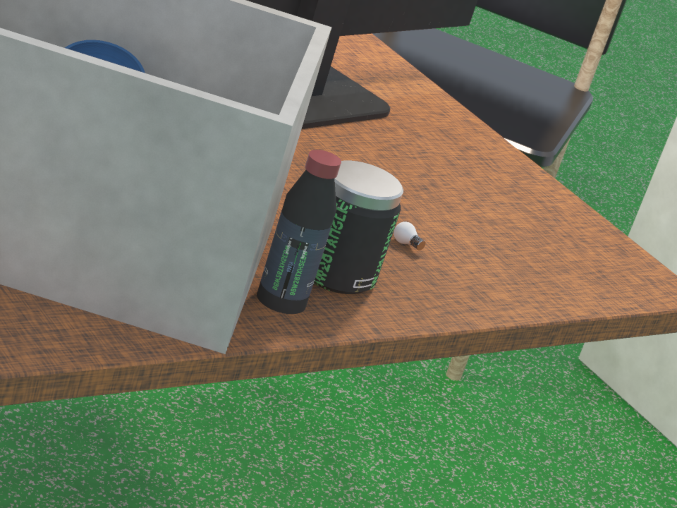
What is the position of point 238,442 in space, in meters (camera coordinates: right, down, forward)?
(-0.157, 0.294, 2.609)

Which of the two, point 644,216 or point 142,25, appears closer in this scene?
point 142,25

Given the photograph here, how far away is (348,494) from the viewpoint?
256.9cm

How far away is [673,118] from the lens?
456.3 cm

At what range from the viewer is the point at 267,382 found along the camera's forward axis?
2.790 metres

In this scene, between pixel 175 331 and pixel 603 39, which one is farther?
pixel 603 39

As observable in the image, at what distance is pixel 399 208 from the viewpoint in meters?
1.578

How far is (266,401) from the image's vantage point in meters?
2.736

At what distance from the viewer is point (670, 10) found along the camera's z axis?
5.522 metres

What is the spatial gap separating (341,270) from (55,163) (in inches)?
12.56

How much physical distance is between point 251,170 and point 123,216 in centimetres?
11.8

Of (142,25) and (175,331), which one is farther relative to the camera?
(142,25)

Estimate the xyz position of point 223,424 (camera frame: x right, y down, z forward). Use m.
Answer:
(-0.181, 0.269, 2.643)

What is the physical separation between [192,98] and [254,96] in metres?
0.262

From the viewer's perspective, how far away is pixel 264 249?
162.4cm

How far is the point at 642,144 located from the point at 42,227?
3.104m

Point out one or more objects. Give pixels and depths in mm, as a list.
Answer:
- bottle [300,236]: 1488 mm
- jar [360,228]: 1550 mm

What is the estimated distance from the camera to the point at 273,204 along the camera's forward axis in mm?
1491
